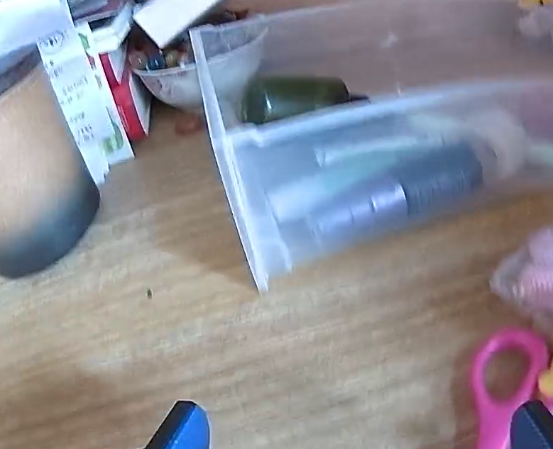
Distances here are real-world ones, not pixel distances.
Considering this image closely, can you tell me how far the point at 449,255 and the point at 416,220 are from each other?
0.024m

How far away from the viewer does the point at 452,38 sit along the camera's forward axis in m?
0.300

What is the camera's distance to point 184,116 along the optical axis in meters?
0.335

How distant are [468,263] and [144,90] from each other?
27.2 cm

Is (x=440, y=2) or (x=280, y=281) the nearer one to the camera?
(x=280, y=281)

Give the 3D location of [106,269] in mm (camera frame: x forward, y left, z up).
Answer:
(227, 94, -21)

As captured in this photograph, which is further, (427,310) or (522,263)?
(427,310)

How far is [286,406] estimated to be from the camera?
152 mm

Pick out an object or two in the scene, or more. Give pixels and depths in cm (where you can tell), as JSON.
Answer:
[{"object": "dark green bottle", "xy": [293, 96], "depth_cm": 22.6}, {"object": "clear plastic bin", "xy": [247, 228]}]

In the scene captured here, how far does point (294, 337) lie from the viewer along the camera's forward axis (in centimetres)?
17.4

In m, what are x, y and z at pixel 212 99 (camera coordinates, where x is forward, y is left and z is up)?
(0.171, 0.027, 0.051)

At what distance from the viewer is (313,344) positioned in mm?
169

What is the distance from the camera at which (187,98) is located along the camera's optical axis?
0.310 meters

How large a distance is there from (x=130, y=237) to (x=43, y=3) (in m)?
0.150

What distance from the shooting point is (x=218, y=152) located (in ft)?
0.481

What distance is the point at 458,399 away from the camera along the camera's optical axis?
5.45 inches

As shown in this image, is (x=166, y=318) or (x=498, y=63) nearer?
(x=166, y=318)

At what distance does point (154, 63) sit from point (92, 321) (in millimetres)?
186
